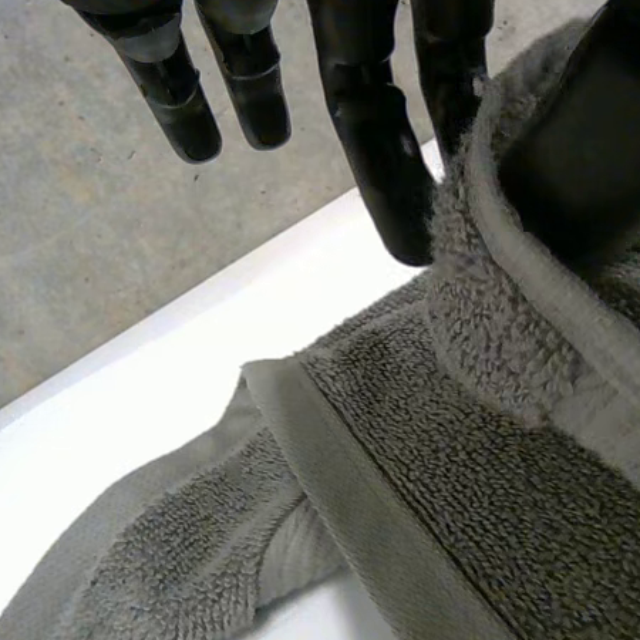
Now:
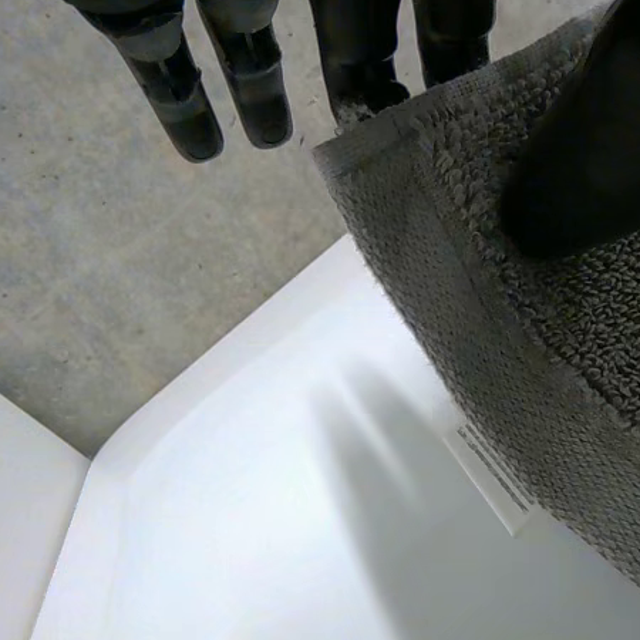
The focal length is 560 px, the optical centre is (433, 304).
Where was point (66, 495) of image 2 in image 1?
out of view
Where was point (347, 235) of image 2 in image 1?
[235, 264]
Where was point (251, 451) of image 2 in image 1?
[45, 459]
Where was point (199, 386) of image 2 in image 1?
[58, 390]
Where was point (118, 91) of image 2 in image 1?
[23, 117]
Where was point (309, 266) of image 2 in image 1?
[190, 291]
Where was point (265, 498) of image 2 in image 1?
[30, 501]
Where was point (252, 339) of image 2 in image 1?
[114, 353]
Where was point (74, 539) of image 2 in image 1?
out of view
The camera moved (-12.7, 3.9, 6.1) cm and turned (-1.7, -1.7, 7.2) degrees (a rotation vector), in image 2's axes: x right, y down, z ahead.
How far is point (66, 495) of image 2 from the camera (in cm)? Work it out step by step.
In image 1: out of view, so can't triangulate
Depth by eye ≈ 45.2 cm
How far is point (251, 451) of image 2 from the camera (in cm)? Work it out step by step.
In image 1: (45, 459)
Lens distortion: small
With the camera's turn undone = (45, 459) rotated by (1.7, 1.7, -7.2) degrees = (93, 483)
Shift in x = 93 − 251 = -158 px
Pixels from centre = 93 − 433 = -340 px
Depth = (focal length × move right − pixels from centre × move ahead) / shift = (560 × (-12.7) − (-340) × 6.1) / (-158) = (-7112 − (-2074)) / (-158) = -5038 / (-158) = 31.9 cm
